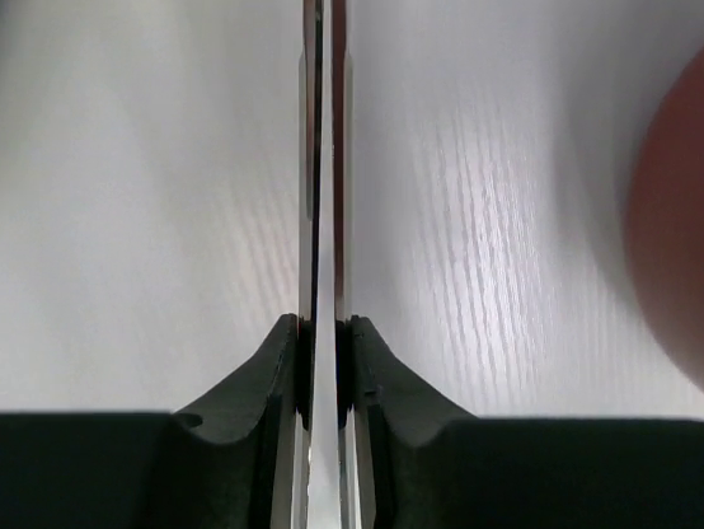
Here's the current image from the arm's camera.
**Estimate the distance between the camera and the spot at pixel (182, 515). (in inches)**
I'd say 1.7 inches.

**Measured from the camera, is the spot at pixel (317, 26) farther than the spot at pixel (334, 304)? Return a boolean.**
False

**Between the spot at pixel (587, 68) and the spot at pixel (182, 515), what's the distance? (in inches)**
About 6.5 inches.

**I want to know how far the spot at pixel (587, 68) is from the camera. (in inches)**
About 6.1 inches.

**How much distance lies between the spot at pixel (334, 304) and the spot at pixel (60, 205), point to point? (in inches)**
Roughly 4.2 inches in a straight line.

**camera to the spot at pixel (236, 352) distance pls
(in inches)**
I'd estimate 7.4 inches.

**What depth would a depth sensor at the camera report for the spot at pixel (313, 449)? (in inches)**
Around 7.8 inches.

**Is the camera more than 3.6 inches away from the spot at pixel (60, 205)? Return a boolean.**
True

